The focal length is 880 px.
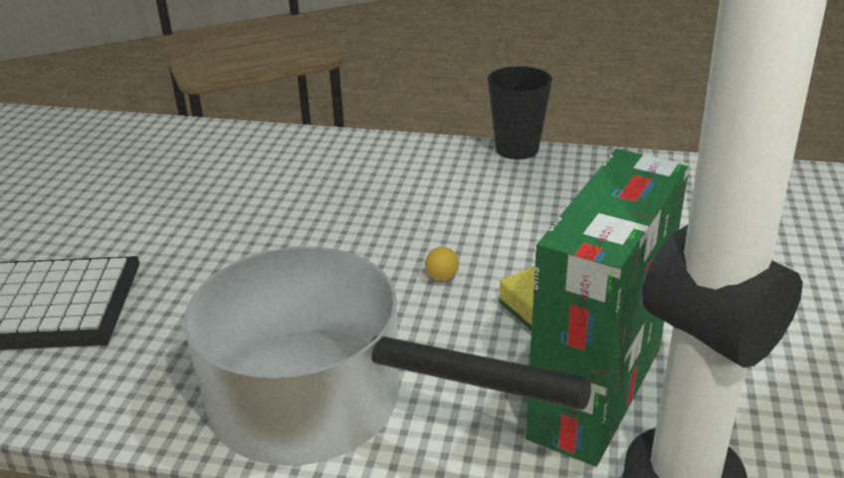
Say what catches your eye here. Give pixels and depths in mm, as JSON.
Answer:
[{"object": "ball", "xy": [442, 263], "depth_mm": 871}, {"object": "box", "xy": [601, 298], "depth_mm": 600}]

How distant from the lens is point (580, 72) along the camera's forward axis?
3391 mm

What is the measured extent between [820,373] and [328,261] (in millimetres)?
439

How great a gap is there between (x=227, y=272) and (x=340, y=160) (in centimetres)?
37.9

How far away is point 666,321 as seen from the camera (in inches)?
22.33

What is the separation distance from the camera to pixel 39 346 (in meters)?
0.82

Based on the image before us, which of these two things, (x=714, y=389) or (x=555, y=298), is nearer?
(x=714, y=389)

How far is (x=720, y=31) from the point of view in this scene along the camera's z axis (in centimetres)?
45.4

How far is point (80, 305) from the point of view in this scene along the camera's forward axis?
33.37 inches

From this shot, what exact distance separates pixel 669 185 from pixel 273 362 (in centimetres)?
37.5

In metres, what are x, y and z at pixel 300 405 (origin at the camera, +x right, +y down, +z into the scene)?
(-0.091, 0.124, 0.658)

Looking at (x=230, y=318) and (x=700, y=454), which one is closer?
(x=700, y=454)

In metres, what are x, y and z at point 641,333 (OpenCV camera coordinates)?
(0.174, 0.075, 0.700)

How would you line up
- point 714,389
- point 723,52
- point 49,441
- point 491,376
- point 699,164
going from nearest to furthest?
point 723,52
point 699,164
point 714,389
point 491,376
point 49,441

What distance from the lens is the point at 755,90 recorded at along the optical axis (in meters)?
0.45

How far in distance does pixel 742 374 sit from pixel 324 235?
0.52m

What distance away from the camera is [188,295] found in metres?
0.89

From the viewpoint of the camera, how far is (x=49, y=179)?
1089mm
